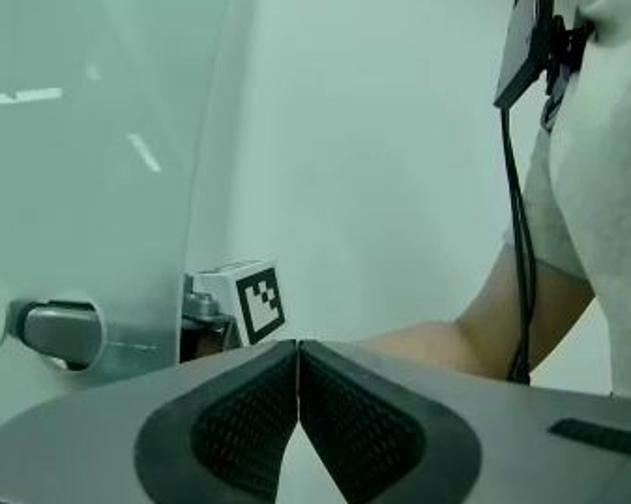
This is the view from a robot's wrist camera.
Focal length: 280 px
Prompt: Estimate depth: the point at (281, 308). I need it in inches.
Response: Approximately 10.0 in.

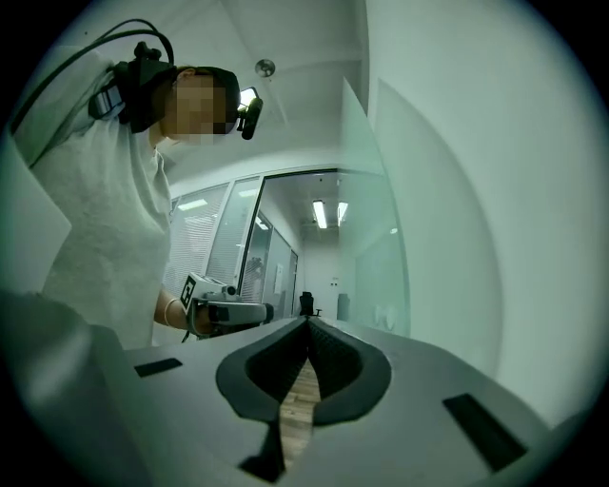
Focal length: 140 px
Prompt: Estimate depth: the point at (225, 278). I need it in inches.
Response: Approximately 46.7 in.

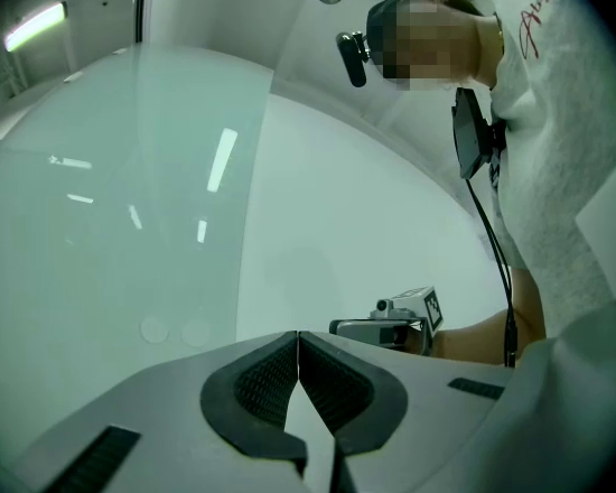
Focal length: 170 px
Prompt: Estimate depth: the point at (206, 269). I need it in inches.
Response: Approximately 17.8 in.

